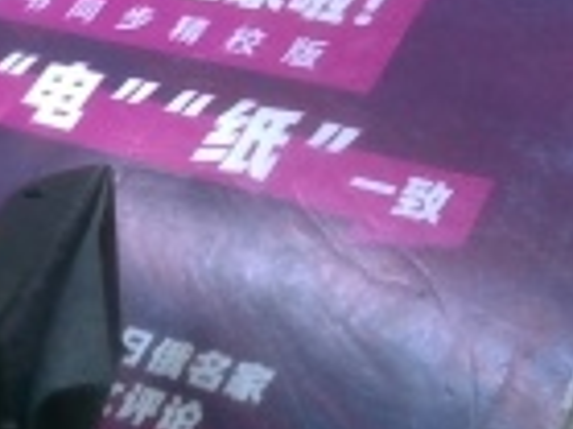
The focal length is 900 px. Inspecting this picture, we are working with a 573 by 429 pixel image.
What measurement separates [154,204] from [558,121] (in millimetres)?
55

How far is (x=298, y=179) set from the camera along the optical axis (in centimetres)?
12.1

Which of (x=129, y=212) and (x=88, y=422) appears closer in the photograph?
(x=88, y=422)

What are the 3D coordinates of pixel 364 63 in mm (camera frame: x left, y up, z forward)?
(-11, 22, 127)

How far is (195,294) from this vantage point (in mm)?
116

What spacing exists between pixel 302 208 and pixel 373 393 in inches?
1.05

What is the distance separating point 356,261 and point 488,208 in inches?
0.71

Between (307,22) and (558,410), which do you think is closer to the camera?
(558,410)

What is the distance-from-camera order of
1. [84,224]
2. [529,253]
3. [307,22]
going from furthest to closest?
[307,22] > [529,253] > [84,224]

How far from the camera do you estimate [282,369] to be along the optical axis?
0.109m

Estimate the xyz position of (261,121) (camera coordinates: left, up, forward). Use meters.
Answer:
(0.003, 0.013, 0.126)

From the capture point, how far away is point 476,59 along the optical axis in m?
0.124

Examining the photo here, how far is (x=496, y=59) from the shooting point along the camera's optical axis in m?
0.123

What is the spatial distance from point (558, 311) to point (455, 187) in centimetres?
2.0

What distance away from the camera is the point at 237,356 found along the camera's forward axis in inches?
4.37

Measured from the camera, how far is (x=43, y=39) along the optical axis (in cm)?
14.3

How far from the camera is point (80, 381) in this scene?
0.080m
